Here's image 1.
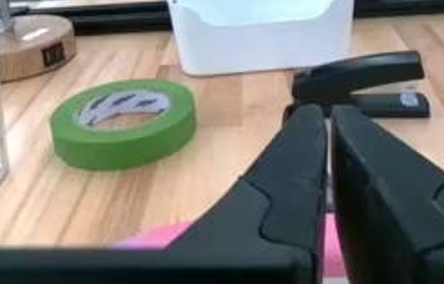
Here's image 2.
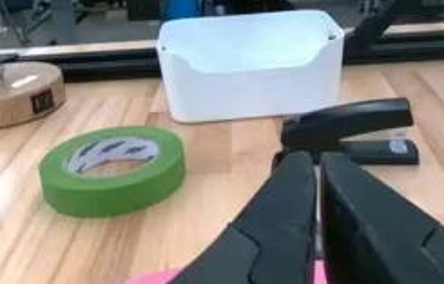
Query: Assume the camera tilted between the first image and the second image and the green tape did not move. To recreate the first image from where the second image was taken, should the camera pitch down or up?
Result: Down
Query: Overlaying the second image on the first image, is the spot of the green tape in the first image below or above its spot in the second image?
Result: Above
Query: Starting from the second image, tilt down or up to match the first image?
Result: Down
